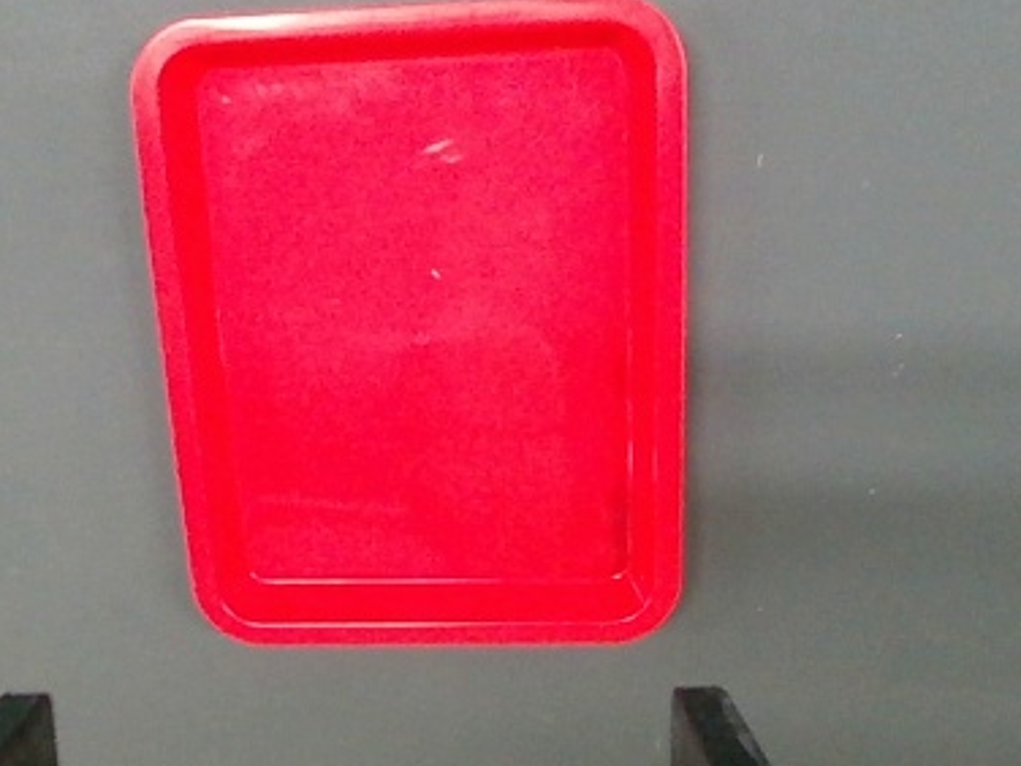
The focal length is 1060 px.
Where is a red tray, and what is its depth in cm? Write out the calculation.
Pixel: (416, 207)
Endpoints: (405, 5), (431, 643)
Span in pixels = sqrt((431 - 405)^2 + (643 - 5)^2) = 639 px
Real span ≈ 33.1 cm
Depth = focal length * real span / span in pixels = 1060 * 33.1 / 639 = 54.9 cm
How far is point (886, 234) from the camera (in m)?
0.520
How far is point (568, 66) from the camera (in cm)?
51.0
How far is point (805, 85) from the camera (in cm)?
50.5
